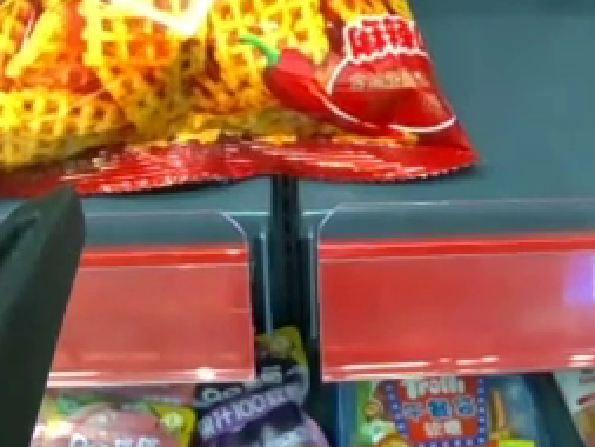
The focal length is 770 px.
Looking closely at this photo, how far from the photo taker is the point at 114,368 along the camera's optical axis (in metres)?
0.208

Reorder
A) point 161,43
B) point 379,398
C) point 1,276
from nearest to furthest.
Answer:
point 1,276, point 161,43, point 379,398

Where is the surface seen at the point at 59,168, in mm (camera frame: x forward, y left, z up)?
(205, 61, 14)

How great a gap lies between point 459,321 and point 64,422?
0.427 m

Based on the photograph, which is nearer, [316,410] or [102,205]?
[102,205]

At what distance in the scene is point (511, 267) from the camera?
19.4cm

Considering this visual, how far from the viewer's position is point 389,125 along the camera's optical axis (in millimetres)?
207

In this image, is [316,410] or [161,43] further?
[316,410]

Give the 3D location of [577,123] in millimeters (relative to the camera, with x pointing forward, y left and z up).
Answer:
(230, -84, 30)

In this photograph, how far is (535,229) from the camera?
7.94 inches

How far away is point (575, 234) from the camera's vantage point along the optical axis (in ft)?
0.648

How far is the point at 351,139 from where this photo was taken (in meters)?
0.208

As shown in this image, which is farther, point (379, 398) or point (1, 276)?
point (379, 398)

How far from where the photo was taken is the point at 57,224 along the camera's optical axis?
118mm

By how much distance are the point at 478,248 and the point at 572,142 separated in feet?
0.181

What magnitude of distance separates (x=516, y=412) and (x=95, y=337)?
41.7 cm

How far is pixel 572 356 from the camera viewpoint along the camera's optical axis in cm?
20.4

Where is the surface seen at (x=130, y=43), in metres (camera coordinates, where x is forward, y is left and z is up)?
(0.183, 0.038, 0.041)

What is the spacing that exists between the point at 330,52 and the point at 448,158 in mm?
44

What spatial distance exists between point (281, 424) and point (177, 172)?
0.387 metres

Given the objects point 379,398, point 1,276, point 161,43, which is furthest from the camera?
point 379,398

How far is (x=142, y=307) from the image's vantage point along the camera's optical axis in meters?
0.202

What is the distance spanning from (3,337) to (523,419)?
0.509 metres
